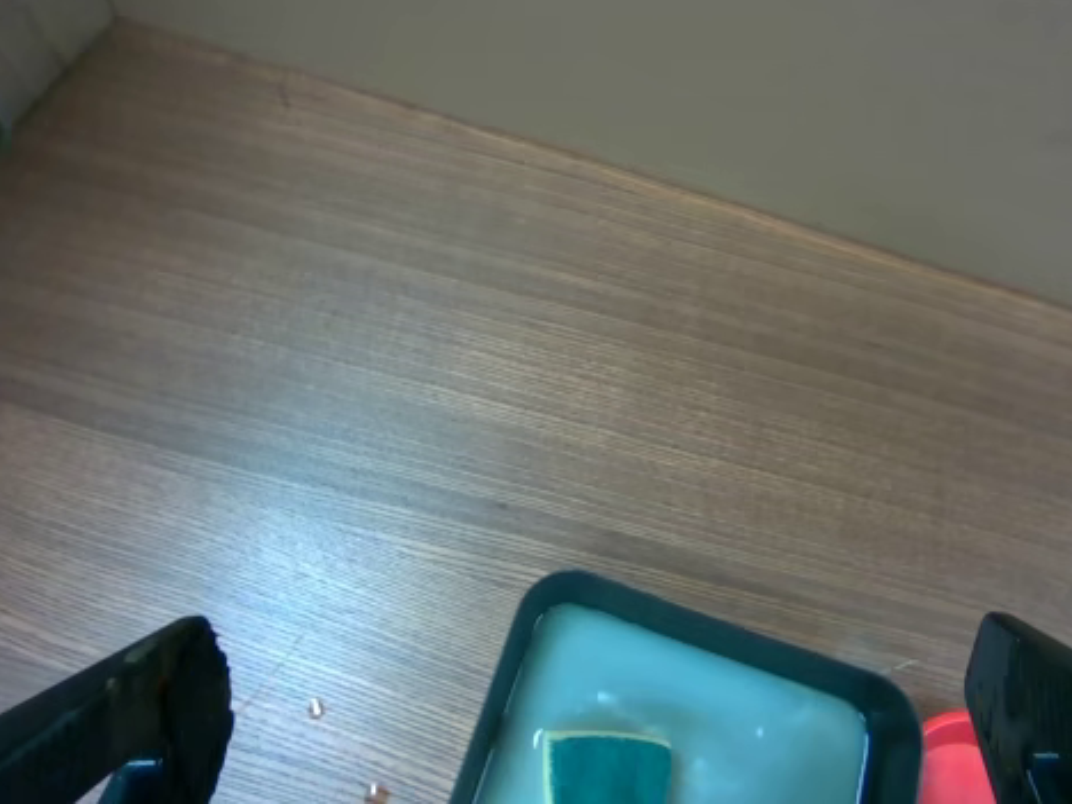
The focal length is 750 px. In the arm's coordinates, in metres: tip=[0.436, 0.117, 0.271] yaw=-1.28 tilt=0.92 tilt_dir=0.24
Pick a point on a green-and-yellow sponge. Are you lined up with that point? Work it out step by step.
Green-and-yellow sponge: at (605, 768)
Where the gripper would land if lowered vertically: (549, 733)
Error right in the image ≈ 0.024 m
Error up in the image ≈ -0.014 m
Image right, in the arm's axes = (cos(yaw), sin(yaw)) = (cos(-1.28), sin(-1.28)) = (0.287, -0.958)
Image up, in the arm's axes = (-sin(yaw), cos(yaw)) = (0.958, 0.287)
Move = error right × image right + error up × image up = 0.024 × (0.287, -0.958) + (-0.014) × (0.958, 0.287) = (-0.007, -0.027) m
Goal = tip + move = (0.436, 0.117) + (-0.007, -0.027) = (0.429, 0.090) m
Distance to move = √((-0.007)² + (-0.027)²) = 0.028 m
Lined up (within 0.02 m)? 0.028 ≥ 0.02, so no
